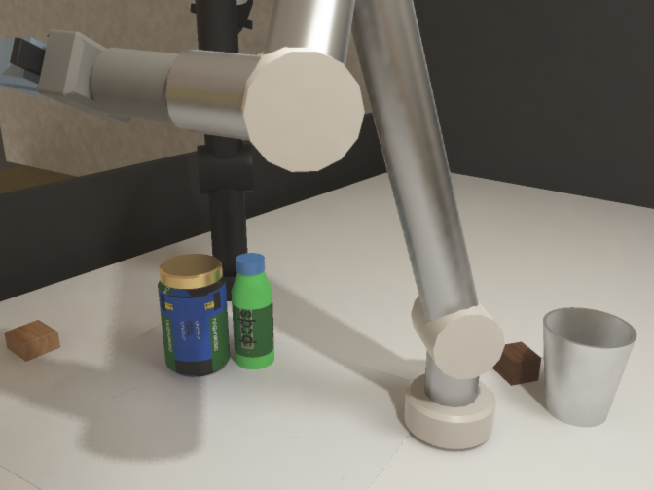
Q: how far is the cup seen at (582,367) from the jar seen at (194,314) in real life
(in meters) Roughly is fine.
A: about 0.37m
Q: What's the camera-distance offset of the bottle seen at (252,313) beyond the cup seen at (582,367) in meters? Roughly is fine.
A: about 0.09m
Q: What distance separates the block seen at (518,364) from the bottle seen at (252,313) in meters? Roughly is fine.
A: about 0.28m
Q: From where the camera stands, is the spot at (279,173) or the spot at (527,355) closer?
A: the spot at (527,355)
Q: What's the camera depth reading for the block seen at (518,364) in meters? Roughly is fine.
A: about 0.66m
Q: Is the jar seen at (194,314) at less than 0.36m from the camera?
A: no
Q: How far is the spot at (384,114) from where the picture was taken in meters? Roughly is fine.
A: about 0.48m
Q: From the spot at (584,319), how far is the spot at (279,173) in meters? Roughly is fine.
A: about 0.77m
